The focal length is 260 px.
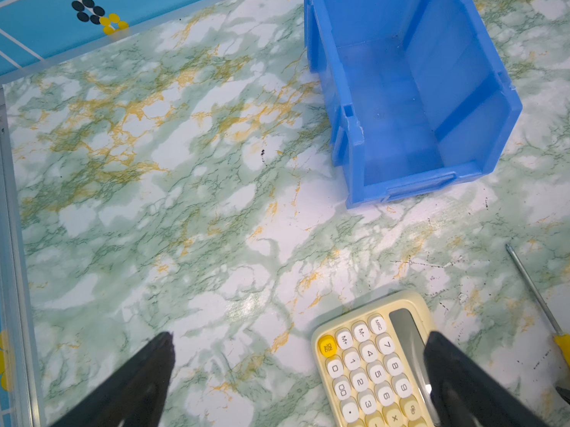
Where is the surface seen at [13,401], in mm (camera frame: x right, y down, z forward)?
(-315, 204, 328)

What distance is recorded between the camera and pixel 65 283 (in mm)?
329

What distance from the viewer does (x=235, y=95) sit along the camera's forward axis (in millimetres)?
356

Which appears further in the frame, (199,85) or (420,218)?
(199,85)

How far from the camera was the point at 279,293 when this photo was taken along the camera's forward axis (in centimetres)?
30.8

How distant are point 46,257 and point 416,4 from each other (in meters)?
0.548

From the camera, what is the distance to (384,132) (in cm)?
33.0

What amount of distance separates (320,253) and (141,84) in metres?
0.337

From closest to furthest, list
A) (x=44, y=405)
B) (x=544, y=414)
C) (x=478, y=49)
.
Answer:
(x=478, y=49), (x=544, y=414), (x=44, y=405)

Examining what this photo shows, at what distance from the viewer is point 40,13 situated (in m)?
0.357

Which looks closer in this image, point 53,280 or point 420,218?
point 420,218

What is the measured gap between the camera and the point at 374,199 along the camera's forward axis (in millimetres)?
265

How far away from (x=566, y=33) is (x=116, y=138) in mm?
654

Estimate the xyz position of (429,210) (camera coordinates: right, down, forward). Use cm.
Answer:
(17.9, -0.4, 31.0)

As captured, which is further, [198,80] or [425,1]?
[198,80]

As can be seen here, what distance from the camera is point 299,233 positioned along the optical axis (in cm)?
31.8

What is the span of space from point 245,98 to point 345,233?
220mm

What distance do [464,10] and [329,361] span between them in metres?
0.355

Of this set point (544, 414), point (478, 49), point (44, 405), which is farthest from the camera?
point (44, 405)

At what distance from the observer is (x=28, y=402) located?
1.040 ft

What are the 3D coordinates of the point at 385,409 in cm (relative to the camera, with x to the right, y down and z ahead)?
(9.9, 18.1, 26.1)

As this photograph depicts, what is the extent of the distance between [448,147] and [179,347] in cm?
38.7

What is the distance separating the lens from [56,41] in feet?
1.287
